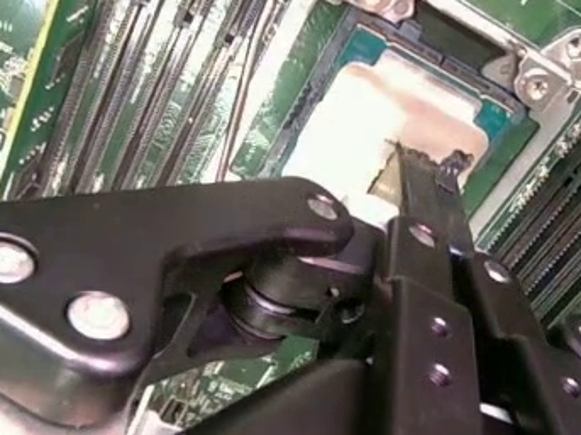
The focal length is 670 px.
> Is the point at (514, 410) in excess of 20 cm from the lens? (yes/no)
no
> Is the point at (136, 60) in excess of 10 cm from the lens? (yes/no)
yes
> Is the point at (234, 381) in excess of 50 cm from the lens? (yes/no)
no
> Is the point at (519, 319) in excess of 5 cm from the lens? (yes/no)
yes
> Is the point at (578, 403) in excess of 20 cm from the lens? (yes/no)
no
> Is the point at (380, 364) in excess of 20 cm from the lens? (yes/no)
no
